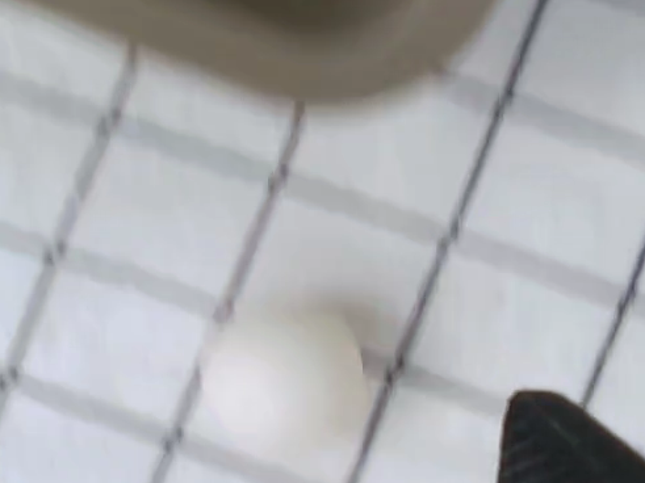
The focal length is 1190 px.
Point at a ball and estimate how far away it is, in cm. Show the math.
Pixel: (287, 394)
Endpoints: (203, 392), (362, 376)
Size in pixels = sqrt((362 - 203)^2 + (392 - 376)^2) = 160 px
Physical size ≈ 4.2 cm
Distance = focal length * physical size / size in pixels = 1190 * 4.2 / 160 = 31.2 cm
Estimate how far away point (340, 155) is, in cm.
31.8
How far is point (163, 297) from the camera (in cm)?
31.9
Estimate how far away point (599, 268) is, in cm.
31.4
